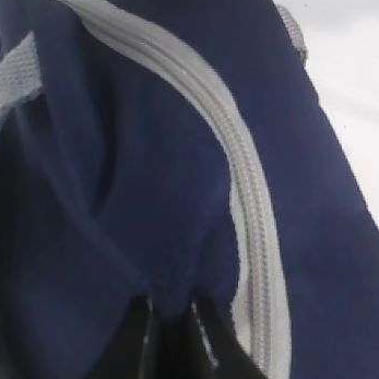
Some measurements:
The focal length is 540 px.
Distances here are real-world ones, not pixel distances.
Distance of the point at (113,355) relative to the point at (204,374)?

Roughly 16 mm.

I need to know which of the point at (167,342) and the point at (204,374) is farther from the camera.

The point at (167,342).

Distance of the point at (167,342) relative to the point at (329,81)?

Roughly 378 mm.

How much distance separates the camera from the point at (203,326)?

Roughly 100 mm.

depth of the point at (329,81)

Roughly 445 mm.

camera to the point at (113,355) distance pls

Roughly 90 mm.

